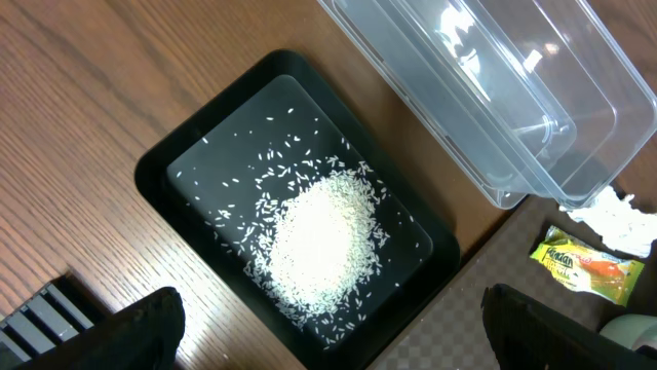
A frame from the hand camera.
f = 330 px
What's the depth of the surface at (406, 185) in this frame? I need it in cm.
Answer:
34.6 cm.
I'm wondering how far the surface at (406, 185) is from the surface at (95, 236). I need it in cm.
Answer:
30.5 cm.
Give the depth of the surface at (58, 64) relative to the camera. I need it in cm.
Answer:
31.0 cm.
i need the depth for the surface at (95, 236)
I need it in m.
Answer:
0.312 m.
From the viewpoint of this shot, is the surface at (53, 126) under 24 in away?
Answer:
Yes.
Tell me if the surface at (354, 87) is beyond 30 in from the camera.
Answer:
No.
